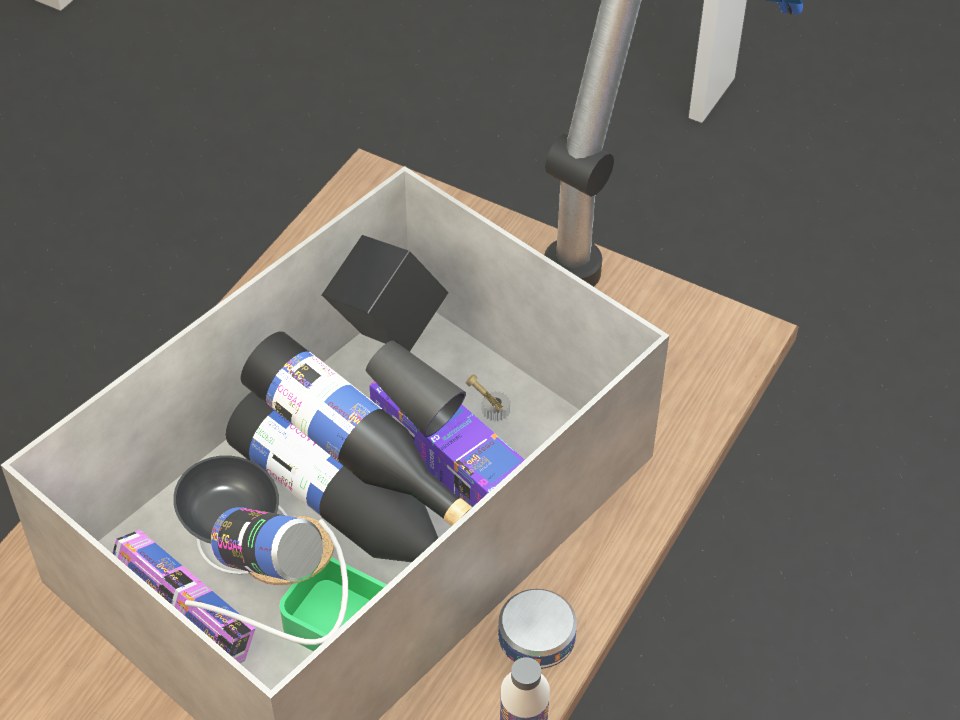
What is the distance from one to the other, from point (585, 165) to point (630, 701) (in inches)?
38.15

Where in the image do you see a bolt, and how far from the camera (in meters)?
(483, 391), 2.030 meters

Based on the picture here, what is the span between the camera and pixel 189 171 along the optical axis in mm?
3381

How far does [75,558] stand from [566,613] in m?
0.524

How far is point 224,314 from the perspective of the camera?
1.890 metres

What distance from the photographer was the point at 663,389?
6.854 feet

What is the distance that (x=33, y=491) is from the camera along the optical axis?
1.714 metres

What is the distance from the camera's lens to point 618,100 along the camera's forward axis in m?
3.526

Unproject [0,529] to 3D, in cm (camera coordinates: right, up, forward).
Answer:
(-79.9, -28.2, 282.1)

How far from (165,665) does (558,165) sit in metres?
0.755

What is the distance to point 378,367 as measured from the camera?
75.65 inches

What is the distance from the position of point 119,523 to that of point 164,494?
63 mm

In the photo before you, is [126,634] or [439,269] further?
[439,269]

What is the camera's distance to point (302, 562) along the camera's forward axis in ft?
5.789

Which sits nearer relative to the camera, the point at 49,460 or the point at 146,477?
the point at 49,460

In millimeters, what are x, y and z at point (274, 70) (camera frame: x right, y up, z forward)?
(-435, 612, 3582)

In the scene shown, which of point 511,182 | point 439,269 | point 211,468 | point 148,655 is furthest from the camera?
point 511,182

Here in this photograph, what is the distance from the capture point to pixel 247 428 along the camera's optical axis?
194.8 centimetres
